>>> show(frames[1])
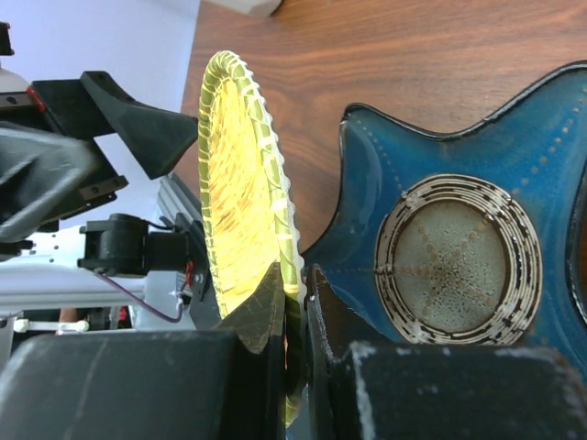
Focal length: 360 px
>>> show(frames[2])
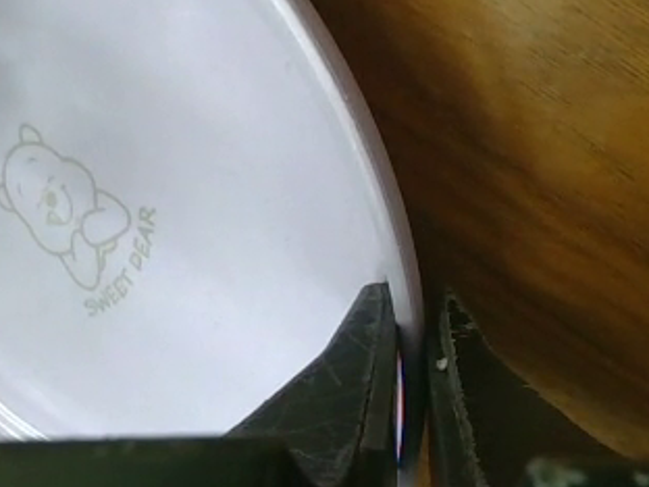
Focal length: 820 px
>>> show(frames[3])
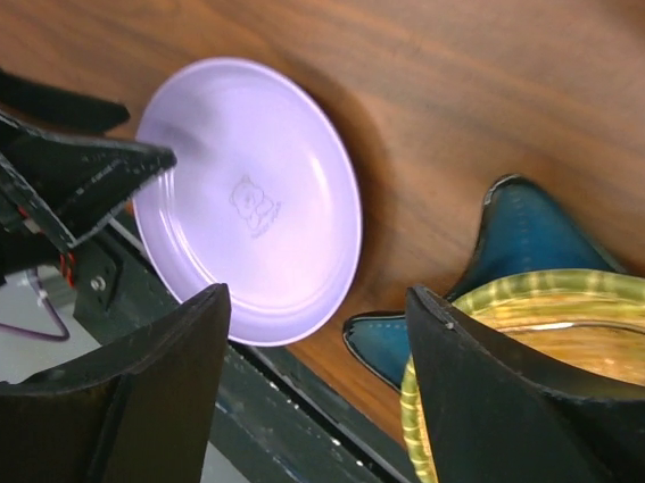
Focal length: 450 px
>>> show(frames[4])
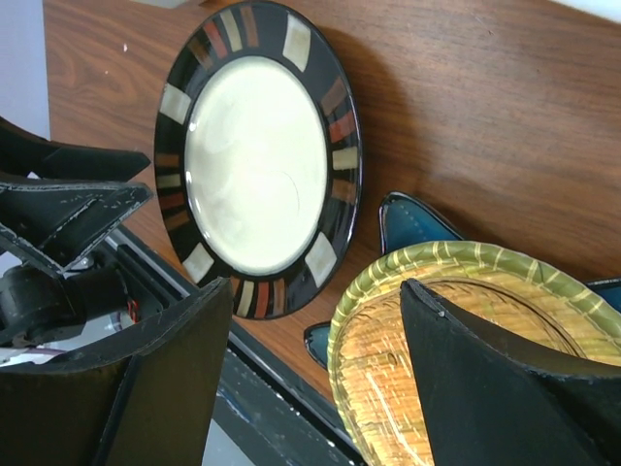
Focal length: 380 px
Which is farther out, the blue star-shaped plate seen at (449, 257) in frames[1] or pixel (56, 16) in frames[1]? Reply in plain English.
From the camera's viewpoint, the farther of the blue star-shaped plate seen at (449, 257) in frames[1] and pixel (56, 16) in frames[1] is pixel (56, 16) in frames[1].
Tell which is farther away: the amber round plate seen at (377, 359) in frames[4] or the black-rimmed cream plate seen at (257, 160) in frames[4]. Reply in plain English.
In terms of distance to the camera, between the amber round plate seen at (377, 359) in frames[4] and the black-rimmed cream plate seen at (257, 160) in frames[4] the larger belongs to the black-rimmed cream plate.
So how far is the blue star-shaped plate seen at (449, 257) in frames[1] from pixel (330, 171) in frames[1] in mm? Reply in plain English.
distance from the blue star-shaped plate seen at (449, 257) in frames[1] to pixel (330, 171) in frames[1] is roughly 139 mm
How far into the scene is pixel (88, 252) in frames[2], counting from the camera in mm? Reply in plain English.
The camera's distance to pixel (88, 252) in frames[2] comes out to 195 mm.
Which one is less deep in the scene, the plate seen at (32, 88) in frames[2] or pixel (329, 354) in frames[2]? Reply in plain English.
When the plate seen at (32, 88) in frames[2] and pixel (329, 354) in frames[2] are compared by distance to the camera, the closer is pixel (329, 354) in frames[2].
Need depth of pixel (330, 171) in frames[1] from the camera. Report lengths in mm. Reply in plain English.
Pixel (330, 171) in frames[1] lies at roughly 310 mm from the camera.
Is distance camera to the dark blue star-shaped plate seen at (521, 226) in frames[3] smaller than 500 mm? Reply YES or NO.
YES
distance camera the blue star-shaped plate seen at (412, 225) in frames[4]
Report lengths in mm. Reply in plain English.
The camera's distance to the blue star-shaped plate seen at (412, 225) in frames[4] comes out to 211 mm.
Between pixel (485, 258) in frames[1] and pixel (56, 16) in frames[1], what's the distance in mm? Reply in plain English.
Pixel (485, 258) in frames[1] and pixel (56, 16) in frames[1] are 774 mm apart.
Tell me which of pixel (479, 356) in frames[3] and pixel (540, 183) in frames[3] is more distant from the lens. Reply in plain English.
Of pixel (479, 356) in frames[3] and pixel (540, 183) in frames[3], the one with the larger depth is pixel (540, 183) in frames[3].
